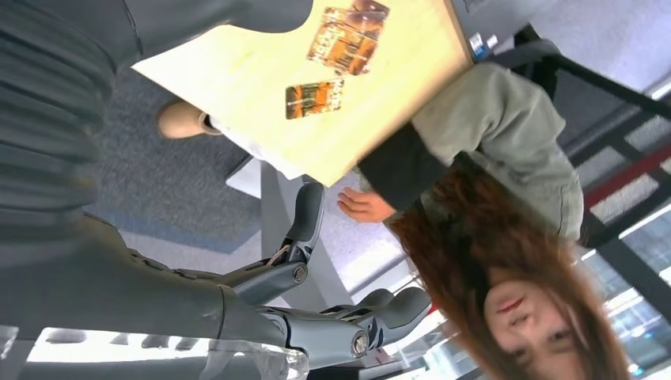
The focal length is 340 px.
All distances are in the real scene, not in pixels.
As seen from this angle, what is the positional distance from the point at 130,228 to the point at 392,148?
1371 millimetres

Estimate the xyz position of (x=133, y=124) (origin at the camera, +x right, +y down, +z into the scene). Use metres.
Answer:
(-0.693, -0.240, 1.160)

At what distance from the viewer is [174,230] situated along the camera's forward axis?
1624mm

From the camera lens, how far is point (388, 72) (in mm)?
490

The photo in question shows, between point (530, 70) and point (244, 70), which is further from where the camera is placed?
point (530, 70)

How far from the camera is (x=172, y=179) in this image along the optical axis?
4.585 feet

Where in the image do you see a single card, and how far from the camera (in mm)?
[314,98], 469 mm

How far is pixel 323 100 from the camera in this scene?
0.479 metres

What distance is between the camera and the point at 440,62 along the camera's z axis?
1.715 ft

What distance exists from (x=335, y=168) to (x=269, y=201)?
82.8 centimetres

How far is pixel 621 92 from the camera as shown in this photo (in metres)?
0.695

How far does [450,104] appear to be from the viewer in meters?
0.541

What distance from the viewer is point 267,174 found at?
1441 mm

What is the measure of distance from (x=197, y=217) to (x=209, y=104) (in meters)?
1.331

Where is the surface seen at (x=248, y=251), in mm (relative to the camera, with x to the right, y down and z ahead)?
(-513, 337, 2021)

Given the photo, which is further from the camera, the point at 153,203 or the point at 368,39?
the point at 153,203

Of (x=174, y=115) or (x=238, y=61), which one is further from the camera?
(x=174, y=115)

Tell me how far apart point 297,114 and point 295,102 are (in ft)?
0.064
